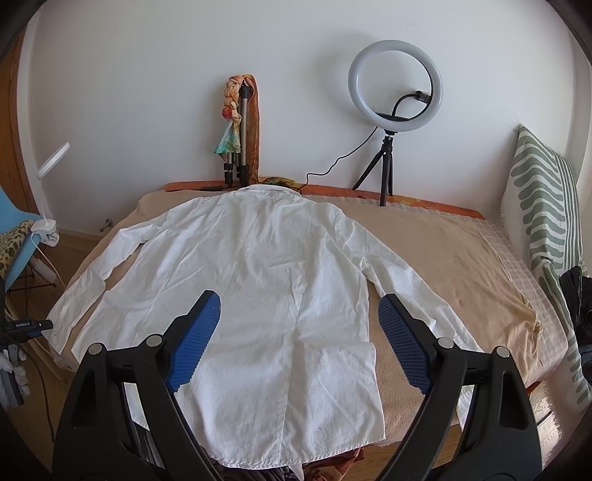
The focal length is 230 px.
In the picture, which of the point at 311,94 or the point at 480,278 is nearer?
the point at 480,278

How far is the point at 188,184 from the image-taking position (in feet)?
2.319

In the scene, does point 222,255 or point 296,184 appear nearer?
point 222,255

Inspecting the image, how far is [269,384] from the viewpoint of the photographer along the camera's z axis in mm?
225

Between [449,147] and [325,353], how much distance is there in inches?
28.06

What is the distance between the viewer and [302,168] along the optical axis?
2.239ft

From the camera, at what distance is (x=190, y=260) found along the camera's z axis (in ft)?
1.273

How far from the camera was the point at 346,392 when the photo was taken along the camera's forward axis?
0.718ft

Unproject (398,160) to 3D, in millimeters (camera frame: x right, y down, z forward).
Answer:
(318, -226, 636)

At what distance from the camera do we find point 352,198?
2.075ft

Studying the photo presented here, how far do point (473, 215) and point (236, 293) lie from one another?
84.1 cm

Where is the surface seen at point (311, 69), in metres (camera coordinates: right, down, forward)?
(0.041, -0.441, 0.503)

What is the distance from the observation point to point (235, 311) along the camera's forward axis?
0.306m

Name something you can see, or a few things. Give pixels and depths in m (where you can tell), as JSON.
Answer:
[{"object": "ring light", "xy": [395, 85]}, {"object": "white shirt", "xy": [259, 278], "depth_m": 0.362}]

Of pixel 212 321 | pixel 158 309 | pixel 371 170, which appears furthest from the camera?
pixel 371 170

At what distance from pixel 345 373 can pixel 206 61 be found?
0.786m

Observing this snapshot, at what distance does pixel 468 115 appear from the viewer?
504 mm

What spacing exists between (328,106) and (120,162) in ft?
2.660
